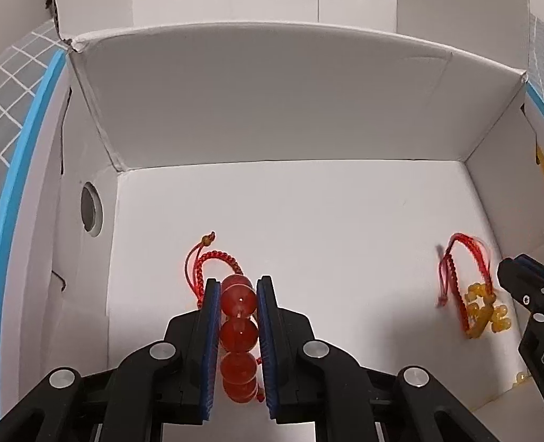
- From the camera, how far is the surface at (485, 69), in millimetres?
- 184 millimetres from the camera.
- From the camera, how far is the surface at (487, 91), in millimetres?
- 204 millimetres from the camera.
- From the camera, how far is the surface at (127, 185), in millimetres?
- 227 millimetres from the camera.
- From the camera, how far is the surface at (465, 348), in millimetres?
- 202 millimetres from the camera.
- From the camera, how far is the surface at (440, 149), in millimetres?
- 268 millimetres from the camera.
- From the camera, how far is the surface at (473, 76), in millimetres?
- 190 millimetres from the camera.
